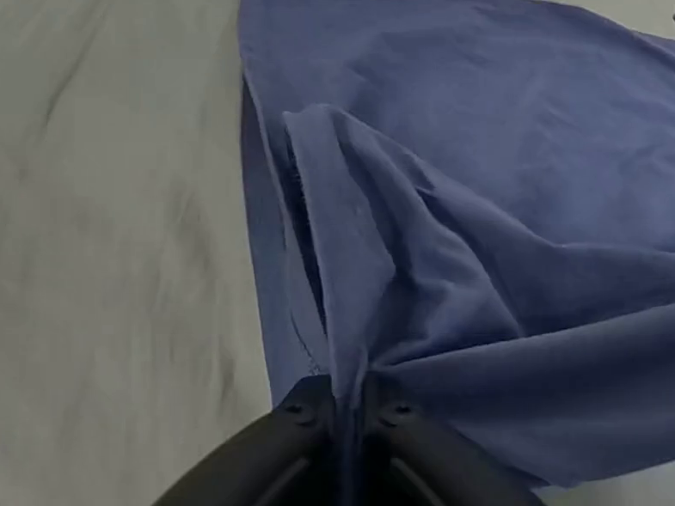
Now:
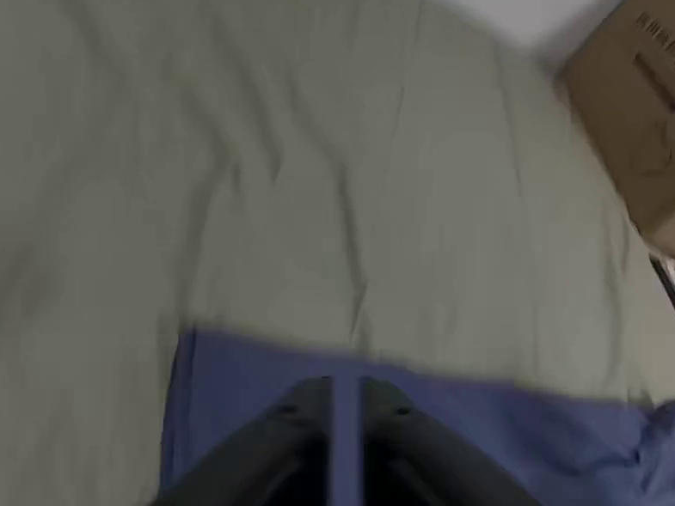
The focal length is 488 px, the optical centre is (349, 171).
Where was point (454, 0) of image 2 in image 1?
out of view
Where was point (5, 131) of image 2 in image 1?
out of view
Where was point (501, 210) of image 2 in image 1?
[624, 3]
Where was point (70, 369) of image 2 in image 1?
[78, 330]
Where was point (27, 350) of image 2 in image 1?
[22, 319]
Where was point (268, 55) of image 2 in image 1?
out of view
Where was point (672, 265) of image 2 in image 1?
out of view
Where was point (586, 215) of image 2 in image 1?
out of view
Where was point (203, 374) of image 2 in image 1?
[262, 291]
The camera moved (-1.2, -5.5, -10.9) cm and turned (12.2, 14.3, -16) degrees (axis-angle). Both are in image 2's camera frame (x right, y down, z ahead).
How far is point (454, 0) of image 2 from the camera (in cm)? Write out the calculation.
In image 1: out of view, so can't triangulate
Depth by eye ≈ 115.3 cm
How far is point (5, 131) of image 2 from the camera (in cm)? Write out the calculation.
In image 1: out of view, so can't triangulate
Depth by eye ≈ 31.4 cm
